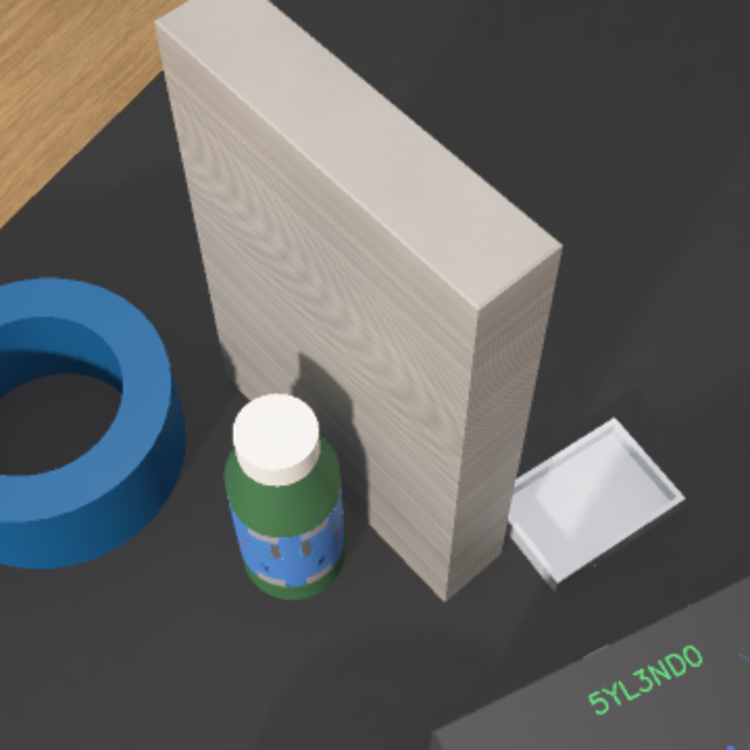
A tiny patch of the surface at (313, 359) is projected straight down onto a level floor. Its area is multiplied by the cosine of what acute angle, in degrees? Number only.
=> 90
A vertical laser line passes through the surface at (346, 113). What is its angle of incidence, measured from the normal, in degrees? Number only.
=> 0
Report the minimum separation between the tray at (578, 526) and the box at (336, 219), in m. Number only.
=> 0.009
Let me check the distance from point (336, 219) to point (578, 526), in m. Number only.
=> 0.221
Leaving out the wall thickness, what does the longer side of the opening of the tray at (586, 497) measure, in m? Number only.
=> 0.063
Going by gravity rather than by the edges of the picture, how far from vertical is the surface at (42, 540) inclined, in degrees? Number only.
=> 0
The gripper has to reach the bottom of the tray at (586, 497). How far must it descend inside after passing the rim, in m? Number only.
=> 0.008
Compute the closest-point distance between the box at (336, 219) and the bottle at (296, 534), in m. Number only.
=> 0.010
